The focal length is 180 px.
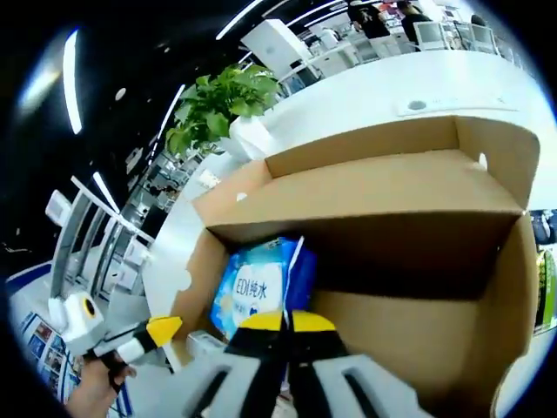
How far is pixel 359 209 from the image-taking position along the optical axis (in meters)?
0.093

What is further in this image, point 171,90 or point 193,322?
point 171,90

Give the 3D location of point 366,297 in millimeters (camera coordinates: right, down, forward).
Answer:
(71, 64, 142)

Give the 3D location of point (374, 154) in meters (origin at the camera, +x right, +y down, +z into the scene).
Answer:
(0.110, -0.087, 0.199)

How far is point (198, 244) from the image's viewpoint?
0.216m

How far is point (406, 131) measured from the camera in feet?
0.517

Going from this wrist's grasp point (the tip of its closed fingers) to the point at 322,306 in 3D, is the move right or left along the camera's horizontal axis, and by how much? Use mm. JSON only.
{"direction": "right", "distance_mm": 24}

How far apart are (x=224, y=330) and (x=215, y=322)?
0.020 metres

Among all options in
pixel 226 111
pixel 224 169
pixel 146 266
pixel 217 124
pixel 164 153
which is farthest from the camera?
pixel 164 153

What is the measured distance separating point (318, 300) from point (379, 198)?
12.0cm

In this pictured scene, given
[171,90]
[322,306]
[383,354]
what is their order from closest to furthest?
[383,354], [322,306], [171,90]

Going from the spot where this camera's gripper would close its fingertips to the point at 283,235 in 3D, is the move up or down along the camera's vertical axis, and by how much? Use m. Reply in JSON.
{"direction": "up", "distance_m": 0.046}

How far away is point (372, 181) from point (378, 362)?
0.144m

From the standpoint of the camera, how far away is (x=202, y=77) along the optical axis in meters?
0.303

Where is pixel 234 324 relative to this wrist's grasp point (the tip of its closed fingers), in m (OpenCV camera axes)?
(-0.069, 0.057, 0.050)

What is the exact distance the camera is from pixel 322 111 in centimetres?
42.9

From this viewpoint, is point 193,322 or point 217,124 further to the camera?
point 217,124

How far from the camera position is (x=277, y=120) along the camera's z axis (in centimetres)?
65.1

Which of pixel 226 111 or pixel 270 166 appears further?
pixel 226 111

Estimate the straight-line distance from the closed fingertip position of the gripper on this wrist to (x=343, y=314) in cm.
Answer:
5.2

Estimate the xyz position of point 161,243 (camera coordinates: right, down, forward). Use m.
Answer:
(-0.732, 0.112, 0.894)

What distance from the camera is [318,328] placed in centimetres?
8.7

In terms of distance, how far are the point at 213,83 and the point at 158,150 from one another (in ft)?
20.487

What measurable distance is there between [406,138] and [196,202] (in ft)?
0.902

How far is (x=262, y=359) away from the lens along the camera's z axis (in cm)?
6.0

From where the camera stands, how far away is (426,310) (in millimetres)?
101

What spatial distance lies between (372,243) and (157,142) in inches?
262.84
